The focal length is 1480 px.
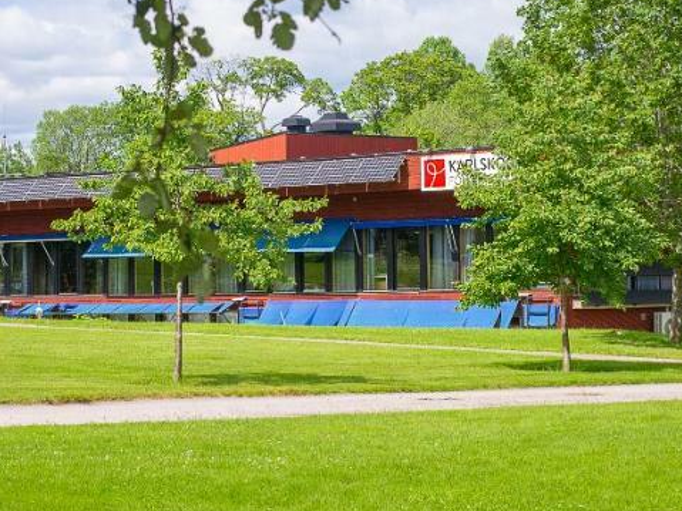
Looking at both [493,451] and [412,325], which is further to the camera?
[412,325]

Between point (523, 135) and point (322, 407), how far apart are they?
465 inches

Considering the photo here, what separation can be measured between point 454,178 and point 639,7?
7.06 meters

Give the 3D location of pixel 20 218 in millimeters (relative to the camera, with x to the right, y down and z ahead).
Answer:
(-11779, -1360, 53968)

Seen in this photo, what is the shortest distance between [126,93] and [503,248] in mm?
8156

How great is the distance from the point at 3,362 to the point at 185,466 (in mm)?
16144

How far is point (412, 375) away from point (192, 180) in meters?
6.87

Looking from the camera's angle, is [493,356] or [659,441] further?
[493,356]

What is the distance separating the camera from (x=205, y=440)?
49.4 ft

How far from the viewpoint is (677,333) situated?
3760cm

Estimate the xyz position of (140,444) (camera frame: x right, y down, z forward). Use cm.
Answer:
(-200, 188, 1463)

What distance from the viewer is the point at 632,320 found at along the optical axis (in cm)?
4301

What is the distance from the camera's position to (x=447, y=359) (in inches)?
1181

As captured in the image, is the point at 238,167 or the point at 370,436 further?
the point at 238,167

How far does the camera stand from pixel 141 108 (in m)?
22.6

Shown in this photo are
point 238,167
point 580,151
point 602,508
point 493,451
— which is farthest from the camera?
point 580,151

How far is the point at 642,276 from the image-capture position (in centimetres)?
4490

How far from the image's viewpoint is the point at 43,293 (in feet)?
178

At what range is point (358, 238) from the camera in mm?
47509

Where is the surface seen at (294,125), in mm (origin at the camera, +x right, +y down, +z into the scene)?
(-1819, -4999, 56969)

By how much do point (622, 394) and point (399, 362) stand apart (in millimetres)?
8102

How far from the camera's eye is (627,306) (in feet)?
140

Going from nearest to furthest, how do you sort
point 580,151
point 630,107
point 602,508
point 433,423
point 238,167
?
point 602,508 → point 433,423 → point 238,167 → point 580,151 → point 630,107
